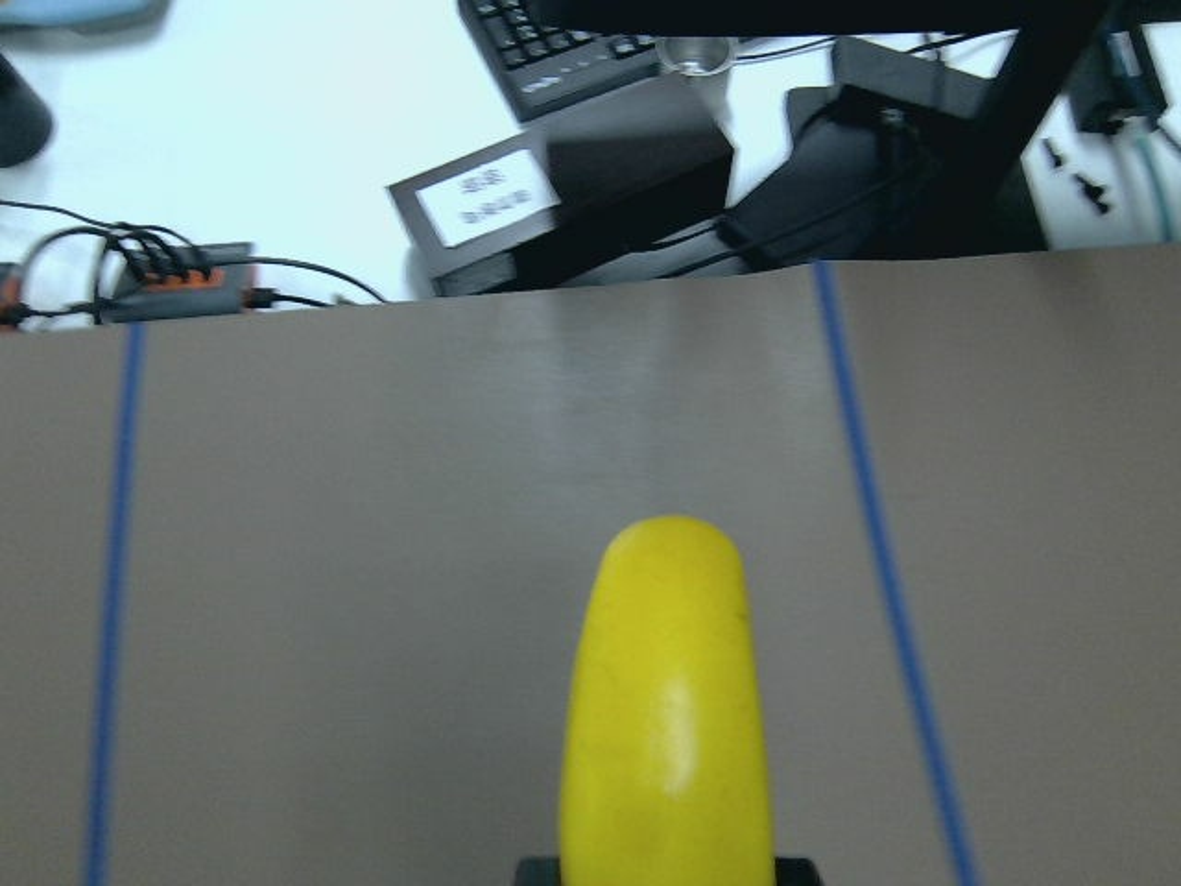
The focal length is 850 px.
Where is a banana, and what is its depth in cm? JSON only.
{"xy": [667, 794], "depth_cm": 14.4}
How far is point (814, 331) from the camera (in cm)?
46.9
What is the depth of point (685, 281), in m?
0.498
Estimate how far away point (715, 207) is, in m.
0.542
